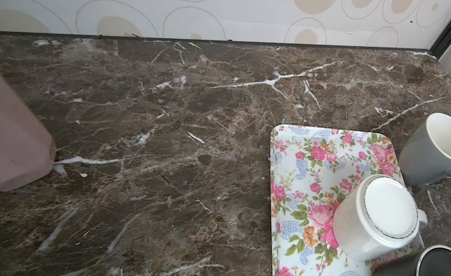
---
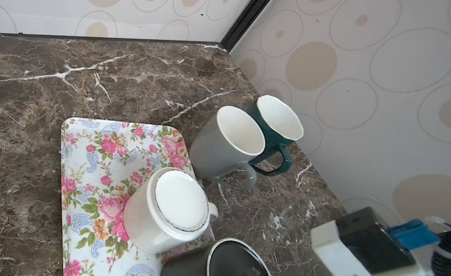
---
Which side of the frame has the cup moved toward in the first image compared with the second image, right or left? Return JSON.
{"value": "right"}
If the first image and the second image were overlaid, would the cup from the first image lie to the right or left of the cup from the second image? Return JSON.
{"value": "right"}
